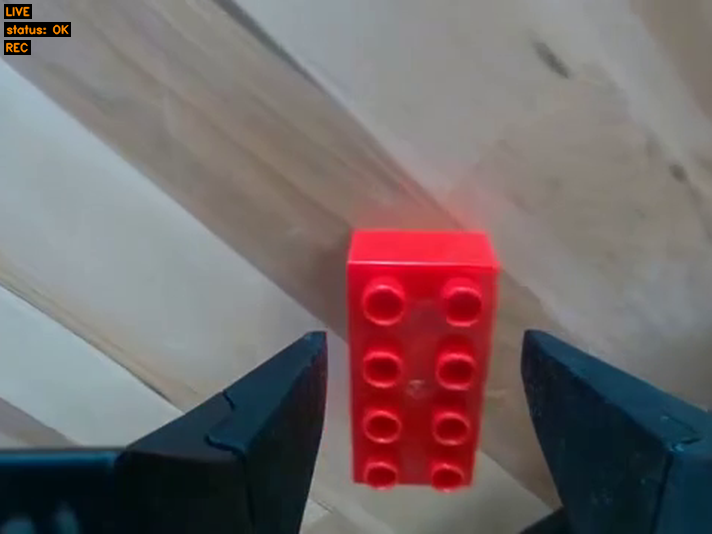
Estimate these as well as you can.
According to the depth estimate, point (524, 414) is 140 millimetres from the camera.
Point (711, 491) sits 50 millimetres from the camera.
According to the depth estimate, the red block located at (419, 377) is 107 millimetres from the camera.
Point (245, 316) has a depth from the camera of 133 millimetres.
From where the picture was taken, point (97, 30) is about 106 millimetres away.
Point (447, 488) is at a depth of 119 millimetres.
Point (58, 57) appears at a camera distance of 109 millimetres.
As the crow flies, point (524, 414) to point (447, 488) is 37 millimetres.
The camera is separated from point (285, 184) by 116 millimetres.
